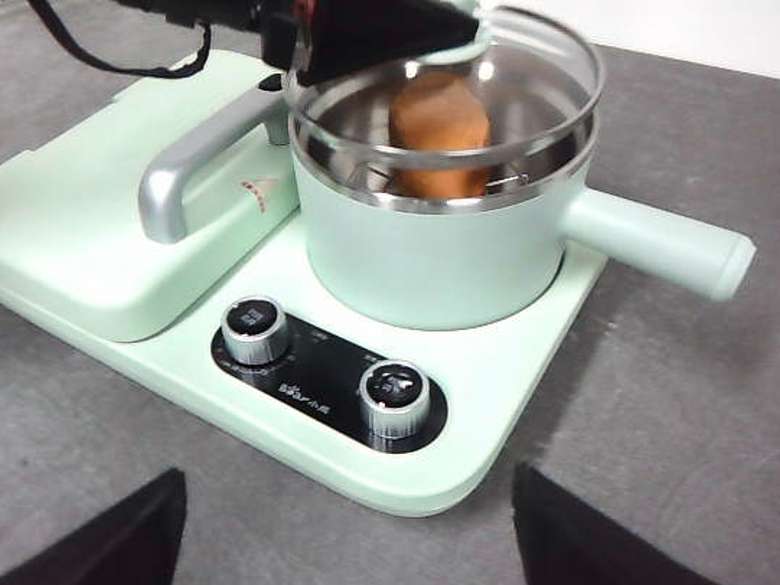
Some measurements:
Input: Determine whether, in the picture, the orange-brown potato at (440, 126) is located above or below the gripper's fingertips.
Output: Above.
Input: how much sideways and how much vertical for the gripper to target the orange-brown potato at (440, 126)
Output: Right by 0.047 m, up by 0.050 m.
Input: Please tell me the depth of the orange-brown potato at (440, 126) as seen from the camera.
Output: 0.335 m.
